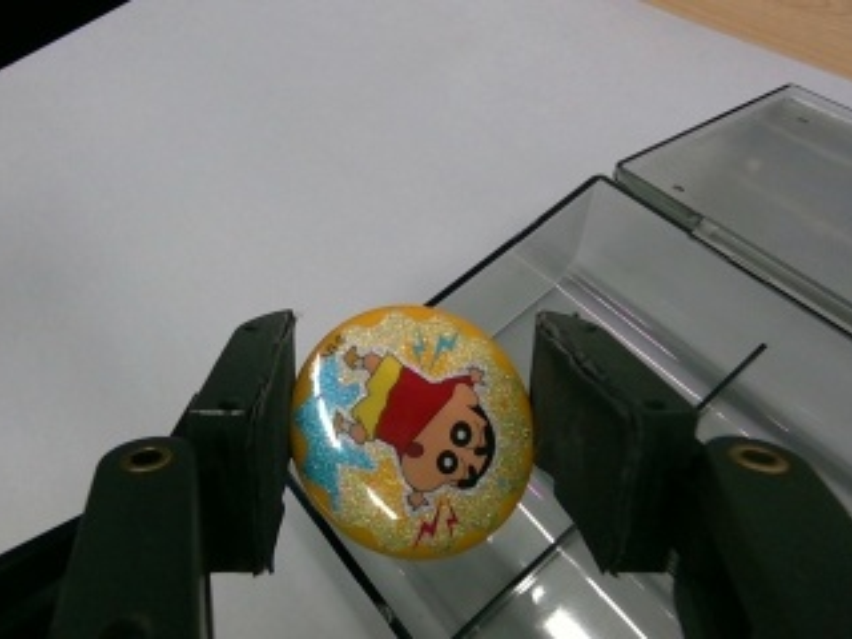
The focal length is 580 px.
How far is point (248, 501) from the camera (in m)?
0.068
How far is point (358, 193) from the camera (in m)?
0.240
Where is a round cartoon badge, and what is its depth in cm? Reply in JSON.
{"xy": [414, 419], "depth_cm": 8.4}
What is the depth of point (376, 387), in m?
0.087
